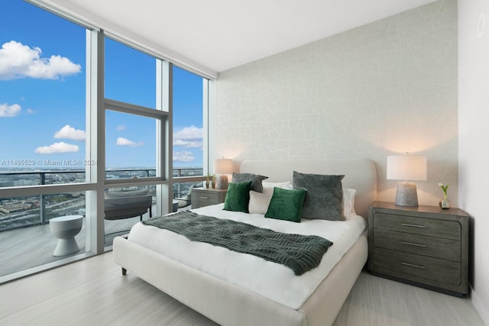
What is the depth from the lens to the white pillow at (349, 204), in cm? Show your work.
Edge pixels: (349, 188), (349, 219)
Real span across the line of sight ≈ 35.2 cm
Span in the image = 219 − 188 = 31 px
Focal length ≈ 230 px
Depth = focal length × real span ÷ span in the image = 230 × 35.2 ÷ 31 = 261.2 cm
